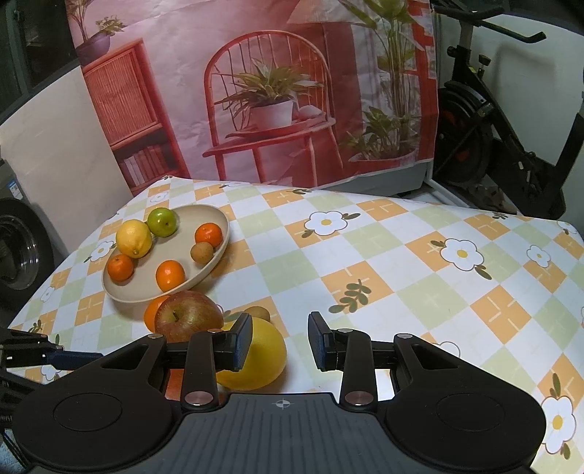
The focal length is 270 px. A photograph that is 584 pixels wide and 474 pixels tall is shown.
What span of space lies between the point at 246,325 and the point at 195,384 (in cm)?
6.8

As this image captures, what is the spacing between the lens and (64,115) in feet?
2.508

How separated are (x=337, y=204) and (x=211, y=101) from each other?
58.9cm

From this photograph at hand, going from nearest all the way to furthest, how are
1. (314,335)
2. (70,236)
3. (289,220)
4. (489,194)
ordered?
(314,335) → (289,220) → (489,194) → (70,236)

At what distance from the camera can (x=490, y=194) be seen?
999 mm

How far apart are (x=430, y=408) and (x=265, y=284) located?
0.255 metres

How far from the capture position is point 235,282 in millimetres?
307

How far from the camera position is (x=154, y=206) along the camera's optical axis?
51.2 cm

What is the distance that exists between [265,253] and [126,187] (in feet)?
3.364

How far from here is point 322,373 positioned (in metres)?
0.207

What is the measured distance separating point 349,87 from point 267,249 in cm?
77.7

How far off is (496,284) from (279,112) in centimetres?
79.2

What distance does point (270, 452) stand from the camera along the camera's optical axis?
4.1cm

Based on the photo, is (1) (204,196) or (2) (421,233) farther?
(1) (204,196)

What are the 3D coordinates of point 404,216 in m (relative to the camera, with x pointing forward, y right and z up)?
(0.343, 0.172, 0.053)

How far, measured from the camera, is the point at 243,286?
30.0 centimetres

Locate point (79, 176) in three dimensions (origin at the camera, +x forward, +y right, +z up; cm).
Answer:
(95.4, -90.5, 35.3)

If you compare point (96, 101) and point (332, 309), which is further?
point (96, 101)

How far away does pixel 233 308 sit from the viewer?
27.9cm

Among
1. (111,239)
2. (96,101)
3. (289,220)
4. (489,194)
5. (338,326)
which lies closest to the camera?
(338,326)

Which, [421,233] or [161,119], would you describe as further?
[161,119]

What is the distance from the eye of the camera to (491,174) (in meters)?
0.885

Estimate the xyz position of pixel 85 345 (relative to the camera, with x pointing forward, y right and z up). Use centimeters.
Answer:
(26.8, -24.6, -11.5)
